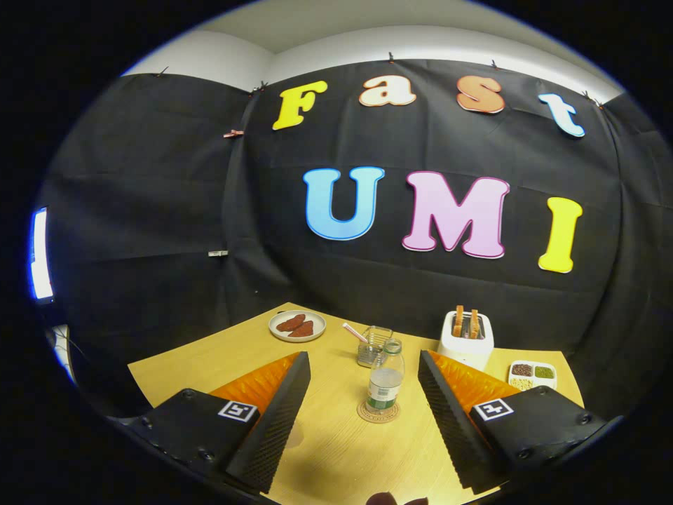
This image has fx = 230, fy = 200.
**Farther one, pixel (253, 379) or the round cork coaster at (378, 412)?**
The more distant is the round cork coaster at (378, 412).

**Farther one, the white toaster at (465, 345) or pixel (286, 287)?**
The more distant is pixel (286, 287).

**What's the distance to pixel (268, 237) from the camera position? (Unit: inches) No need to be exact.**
Estimated at 42 in.

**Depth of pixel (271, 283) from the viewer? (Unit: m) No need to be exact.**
Somewhere near 1.08 m.

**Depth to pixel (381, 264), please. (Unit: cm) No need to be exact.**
The depth is 79 cm.

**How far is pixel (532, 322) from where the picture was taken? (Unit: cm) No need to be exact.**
I'd say 53 cm.

